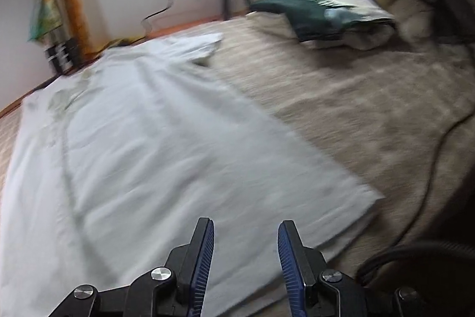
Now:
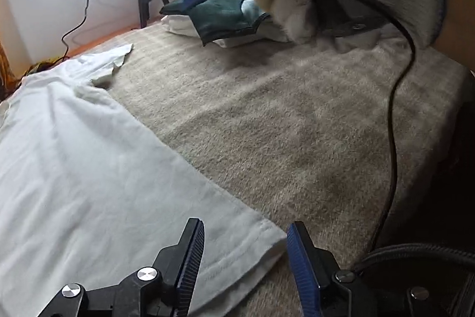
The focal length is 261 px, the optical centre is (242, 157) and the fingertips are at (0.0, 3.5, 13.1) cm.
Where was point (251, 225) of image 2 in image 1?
[356, 186]
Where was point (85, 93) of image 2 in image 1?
[186, 69]
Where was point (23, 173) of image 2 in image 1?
[122, 131]
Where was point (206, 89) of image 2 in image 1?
[303, 80]
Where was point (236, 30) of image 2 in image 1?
[326, 34]
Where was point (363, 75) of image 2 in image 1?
[429, 87]
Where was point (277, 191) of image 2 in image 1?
[370, 166]
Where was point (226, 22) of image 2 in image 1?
[316, 26]
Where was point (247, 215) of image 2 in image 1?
[353, 179]
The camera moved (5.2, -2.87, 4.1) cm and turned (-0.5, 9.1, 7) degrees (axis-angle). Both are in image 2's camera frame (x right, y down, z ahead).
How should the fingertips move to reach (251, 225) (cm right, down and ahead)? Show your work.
Match in image 1: (356, 186)
Lens distortion: too large to triangulate
Depth ≈ 15.6 cm
Right of the camera = (x − centre x) × depth ÷ focal length = (251 − 242) × 15.6 ÷ 261 = 0.5 cm
Down from the camera = (y − centre y) × depth ÷ focal length = (225 − 157) × 15.6 ÷ 261 = 4.1 cm
Offset = (right, down, depth) − fingertips = (0.5, 4.1, 15.6) − (0.0, 3.5, 13.1) = (0.5, 0.6, 2.5) cm
Would the fingertips close on that exact spot? no
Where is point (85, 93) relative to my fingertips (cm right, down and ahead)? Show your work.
Match in image 1: (186, 69)
Lens distortion: too large to triangulate
Depth ≈ 27.4 cm
Right of the camera ≈ -19.5 cm
Down from the camera ≈ -8.0 cm
Offset = (right, down, depth) − fingertips = (-19.5, -8.0, 27.4) − (0.0, 3.5, 13.1) = (-19.5, -11.5, 14.3) cm
Would the fingertips close on that exact spot? no
